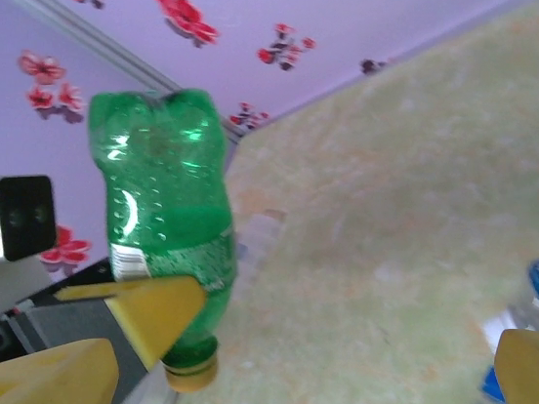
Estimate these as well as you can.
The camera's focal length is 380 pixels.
sideways offset the green bottle seen at (x=163, y=194) vs gripper
Use cm. 6.1 centimetres left
remaining end effector advance to the green bottle seen at (x=163, y=194), in cm? ~8.5 centimetres
For the gripper to line up with the green bottle seen at (x=163, y=194), what vertical move in the gripper's frame is needed, in cm? 0.6 centimetres up
